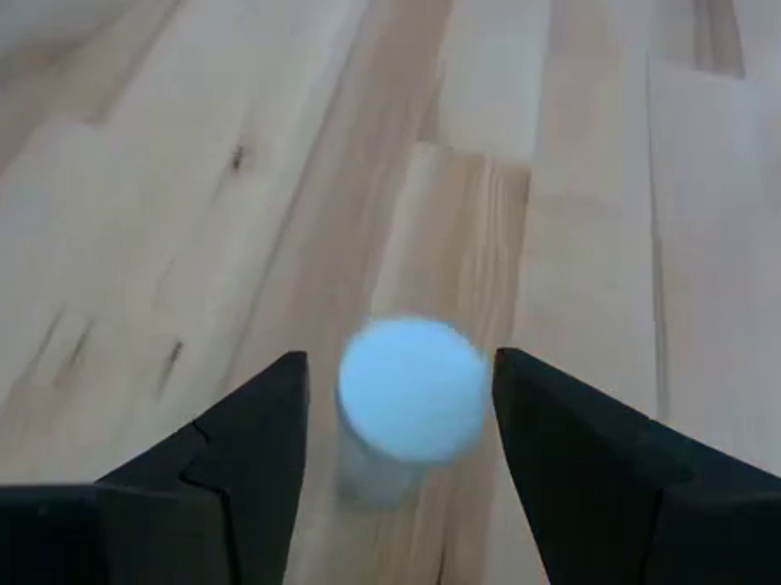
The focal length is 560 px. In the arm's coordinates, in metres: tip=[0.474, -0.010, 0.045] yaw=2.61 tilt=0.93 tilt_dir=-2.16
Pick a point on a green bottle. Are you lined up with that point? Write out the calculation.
Green bottle: at (408, 400)
Going straight down, the gripper lands at: (401, 375)
Offset right in the picture ≈ -0.001 m
Offset up in the picture ≈ -0.011 m
Picture right, in the arm's axes = (cos(yaw), sin(yaw)) = (cos(2.61), sin(2.61)) = (-0.862, 0.507)
Picture up, in the arm's axes = (-sin(yaw), cos(yaw)) = (-0.507, -0.862)
Move = offset right × picture right + offset up × picture up = -0.001 × (-0.862, 0.507) + (-0.011) × (-0.507, -0.862) = (0.006, 0.009) m
New position = tip + move = (0.474, -0.010) + (0.006, 0.009) = (0.480, -0.001) m
Length of the move = √(0.006² + 0.009²) = 0.011 m
Lined up (within 0.02 m)? 0.011 < 0.02, so yes
